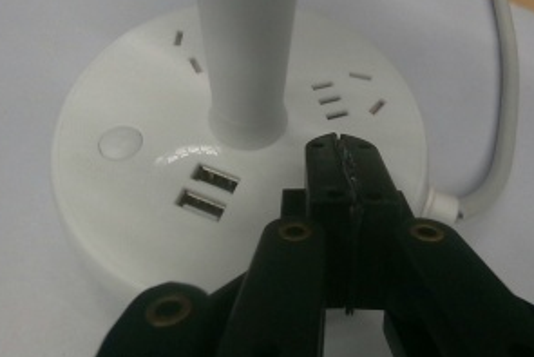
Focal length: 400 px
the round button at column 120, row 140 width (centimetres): 1.3
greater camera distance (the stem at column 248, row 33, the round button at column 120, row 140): round button
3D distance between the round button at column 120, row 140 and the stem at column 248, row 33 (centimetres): 5.6
